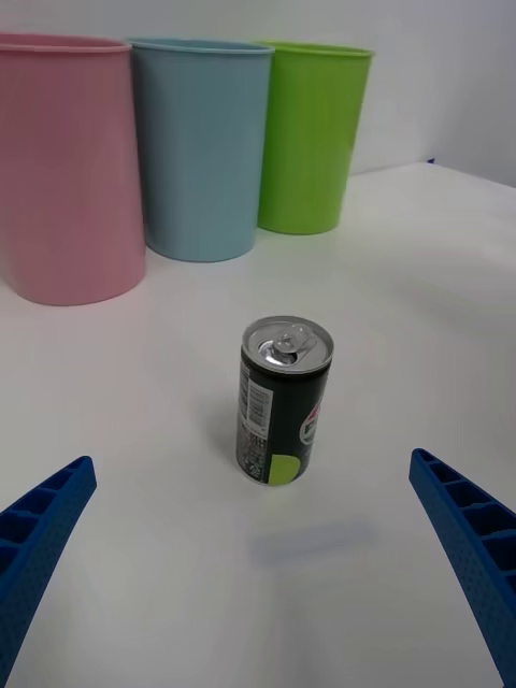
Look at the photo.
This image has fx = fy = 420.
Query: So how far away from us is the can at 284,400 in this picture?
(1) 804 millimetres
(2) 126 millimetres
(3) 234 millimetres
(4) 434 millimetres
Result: 3
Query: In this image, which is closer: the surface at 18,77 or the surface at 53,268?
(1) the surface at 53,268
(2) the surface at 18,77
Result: 2
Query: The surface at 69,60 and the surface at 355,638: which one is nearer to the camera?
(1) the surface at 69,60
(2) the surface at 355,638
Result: 2
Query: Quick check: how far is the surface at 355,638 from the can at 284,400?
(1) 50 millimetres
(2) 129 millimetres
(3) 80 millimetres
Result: 2
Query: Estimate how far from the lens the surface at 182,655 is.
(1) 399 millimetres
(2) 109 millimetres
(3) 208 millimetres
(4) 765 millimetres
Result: 3
